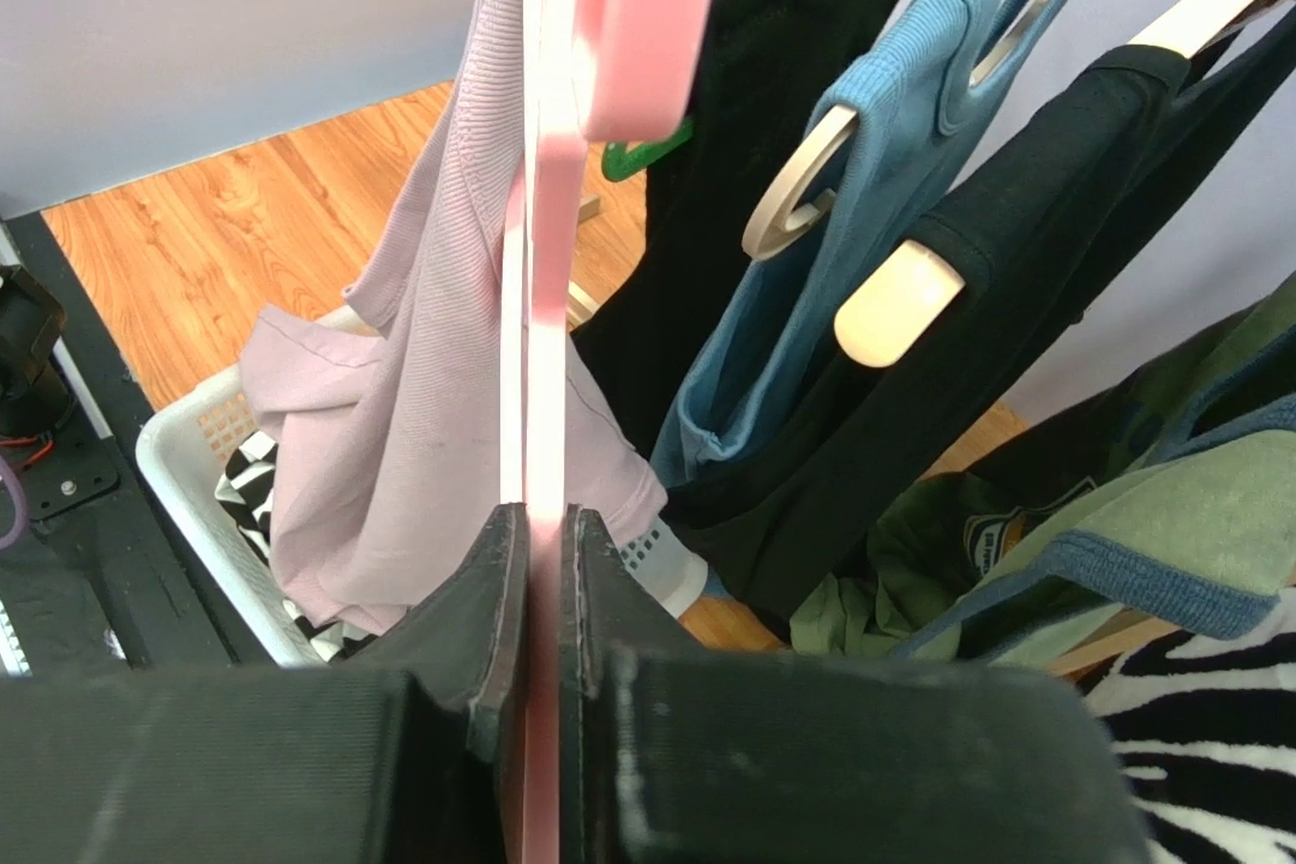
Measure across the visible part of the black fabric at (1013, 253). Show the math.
True span ≈ 33.2 cm
Edge pixels: (711, 564), (1193, 69)
Span in pixels = √((1193 − 711)² + (564 − 69)²) = 691 px
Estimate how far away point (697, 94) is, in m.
0.31
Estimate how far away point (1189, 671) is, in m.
0.51
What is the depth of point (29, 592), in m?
0.57
